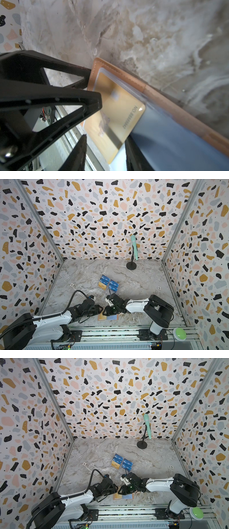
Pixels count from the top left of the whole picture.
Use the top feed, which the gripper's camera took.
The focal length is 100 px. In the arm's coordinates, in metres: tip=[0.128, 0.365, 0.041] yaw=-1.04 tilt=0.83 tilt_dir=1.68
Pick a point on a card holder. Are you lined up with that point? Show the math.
Card holder: pixel (178, 115)
Going straight down, the gripper lands at: (111, 134)
Gap right in the image ≈ 0.052 m
Gap up in the image ≈ 0.035 m
Image right, in the arm's axes = (cos(yaw), sin(yaw)) = (cos(-1.04), sin(-1.04)) = (0.506, -0.862)
Image up, in the arm's axes = (-sin(yaw), cos(yaw)) = (0.862, 0.506)
Move = gap right × image right + gap up × image up = 0.052 × (0.506, -0.862) + 0.035 × (0.862, 0.506) = (0.056, -0.027) m
New position = tip + move = (0.128, 0.365) + (0.056, -0.027) = (0.184, 0.338) m
Length of the move = √(0.056² + (-0.027)²) = 0.062 m
Lined up (within 0.02 m)? 0.062 ≥ 0.02, so no
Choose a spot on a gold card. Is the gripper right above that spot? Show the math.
Gold card: pixel (119, 112)
Going straight down, the gripper lands at: (111, 134)
Gap right in the image ≈ 0.008 m
Gap up in the image ≈ 0.025 m
Image right, in the arm's axes = (cos(yaw), sin(yaw)) = (cos(-1.04), sin(-1.04)) = (0.506, -0.862)
Image up, in the arm's axes = (-sin(yaw), cos(yaw)) = (0.862, 0.506)
Move = gap right × image right + gap up × image up = 0.008 × (0.506, -0.862) + 0.025 × (0.862, 0.506) = (0.026, 0.006) m
New position = tip + move = (0.128, 0.365) + (0.026, 0.006) = (0.154, 0.371) m
Length of the move = √(0.026² + 0.006²) = 0.027 m
Lined up (within 0.02 m)? 0.027 ≥ 0.02, so no
